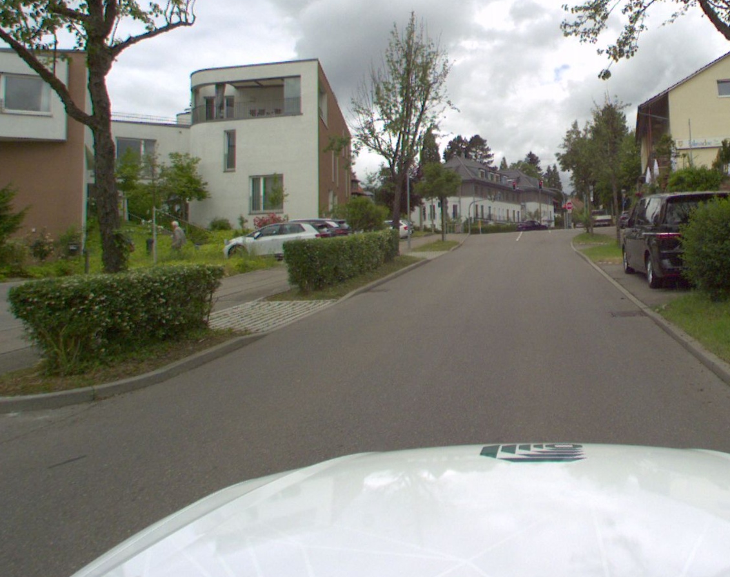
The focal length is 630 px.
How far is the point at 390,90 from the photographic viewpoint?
21.5 metres

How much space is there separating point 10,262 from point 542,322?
72.5ft

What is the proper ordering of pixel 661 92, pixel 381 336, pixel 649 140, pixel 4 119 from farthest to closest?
pixel 649 140 > pixel 661 92 > pixel 4 119 > pixel 381 336

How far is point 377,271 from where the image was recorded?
747 inches

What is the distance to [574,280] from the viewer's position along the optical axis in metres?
13.9

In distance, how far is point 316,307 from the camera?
1228 centimetres

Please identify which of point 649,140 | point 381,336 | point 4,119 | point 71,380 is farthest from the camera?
point 649,140

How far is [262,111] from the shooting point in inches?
1652

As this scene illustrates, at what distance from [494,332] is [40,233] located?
24.7 metres

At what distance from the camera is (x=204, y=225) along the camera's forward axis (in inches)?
1665

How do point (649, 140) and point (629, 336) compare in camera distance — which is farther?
point (649, 140)

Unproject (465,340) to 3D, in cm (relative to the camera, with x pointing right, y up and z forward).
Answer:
(130, -65, 793)

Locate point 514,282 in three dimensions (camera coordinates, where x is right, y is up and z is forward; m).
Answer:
(3.45, 0.08, 14.04)

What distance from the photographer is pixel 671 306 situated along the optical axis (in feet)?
27.7

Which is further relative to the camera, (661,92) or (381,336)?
(661,92)

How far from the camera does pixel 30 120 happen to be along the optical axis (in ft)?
97.2

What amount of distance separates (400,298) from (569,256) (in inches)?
432

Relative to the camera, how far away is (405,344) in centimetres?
802

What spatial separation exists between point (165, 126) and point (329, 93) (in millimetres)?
10673

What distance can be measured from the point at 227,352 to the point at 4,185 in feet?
85.6

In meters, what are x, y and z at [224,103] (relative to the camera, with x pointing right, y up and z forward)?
(-9.09, 12.63, 45.42)

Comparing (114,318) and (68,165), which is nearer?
(114,318)

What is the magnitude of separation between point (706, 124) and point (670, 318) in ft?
110
